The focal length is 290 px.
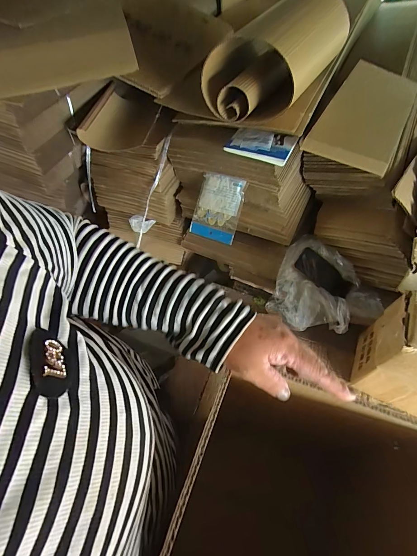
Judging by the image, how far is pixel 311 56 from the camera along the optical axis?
67.6cm

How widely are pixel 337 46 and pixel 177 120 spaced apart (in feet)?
1.494

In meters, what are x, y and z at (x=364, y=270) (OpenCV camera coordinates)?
(0.427, -0.022, 0.792)

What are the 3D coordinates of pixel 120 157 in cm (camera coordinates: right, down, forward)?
(-26.3, -36.2, 86.3)

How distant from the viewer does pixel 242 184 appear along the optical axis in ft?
2.606

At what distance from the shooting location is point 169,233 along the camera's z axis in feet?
3.031

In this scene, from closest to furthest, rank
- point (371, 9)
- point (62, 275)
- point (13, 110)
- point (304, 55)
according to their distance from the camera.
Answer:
point (62, 275) < point (304, 55) < point (13, 110) < point (371, 9)

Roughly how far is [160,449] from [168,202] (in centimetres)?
71.6

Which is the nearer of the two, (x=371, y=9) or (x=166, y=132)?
(x=166, y=132)

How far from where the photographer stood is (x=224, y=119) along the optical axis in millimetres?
725

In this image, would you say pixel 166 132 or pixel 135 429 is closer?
pixel 135 429

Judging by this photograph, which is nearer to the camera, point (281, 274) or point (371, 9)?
point (281, 274)

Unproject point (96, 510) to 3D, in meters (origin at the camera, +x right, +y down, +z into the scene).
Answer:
(-0.064, 0.132, 0.164)

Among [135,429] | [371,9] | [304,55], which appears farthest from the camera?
[371,9]

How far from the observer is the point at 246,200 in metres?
0.842

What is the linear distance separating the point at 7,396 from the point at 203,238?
2.456ft

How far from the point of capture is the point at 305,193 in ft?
2.782

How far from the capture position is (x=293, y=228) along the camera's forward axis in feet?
2.626

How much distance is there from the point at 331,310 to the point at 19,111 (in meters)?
0.933

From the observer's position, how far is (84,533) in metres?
0.157

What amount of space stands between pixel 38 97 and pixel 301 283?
2.815 ft

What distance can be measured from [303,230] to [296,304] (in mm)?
219

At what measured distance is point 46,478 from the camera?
0.149m
